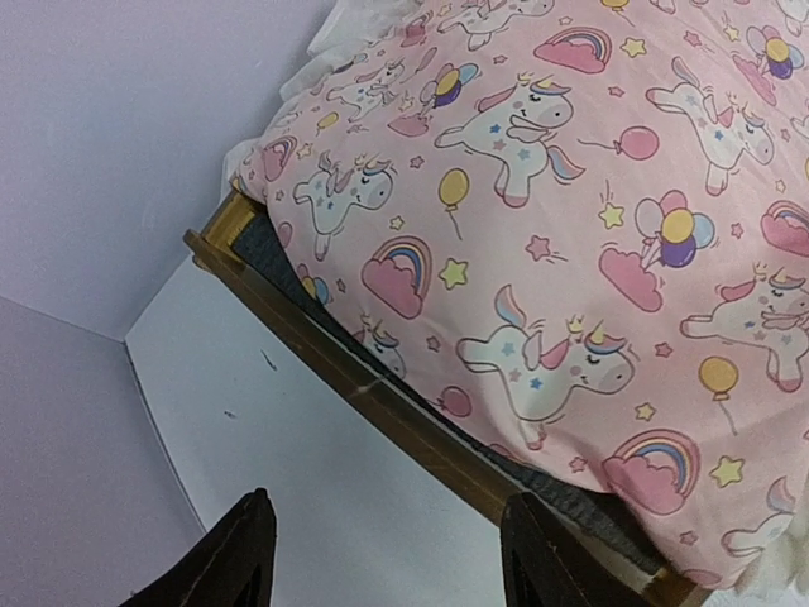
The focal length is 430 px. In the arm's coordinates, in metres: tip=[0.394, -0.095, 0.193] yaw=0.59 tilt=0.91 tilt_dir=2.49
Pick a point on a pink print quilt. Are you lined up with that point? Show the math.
Pink print quilt: at (544, 199)
Spot straight below the gripper: (462, 499)
Offset right in the picture: about 0.045 m
Offset up in the picture: about 0.105 m
Picture right, in the arm's axes = (cos(yaw), sin(yaw)) = (cos(0.59), sin(0.59)) = (0.831, 0.556)
Picture up, in the arm's axes = (-sin(yaw), cos(yaw)) = (-0.556, 0.831)
Move = offset right * picture right + offset up * picture up = 0.045 * (0.831, 0.556) + 0.105 * (-0.556, 0.831) = (-0.021, 0.112) m
New position = tip + move = (0.394, -0.095) + (-0.021, 0.112) = (0.373, 0.017) m
Distance to move = sqrt((-0.021)^2 + 0.112^2) = 0.114 m
Lined up (within 0.02 m)? 0.114 >= 0.02, so no
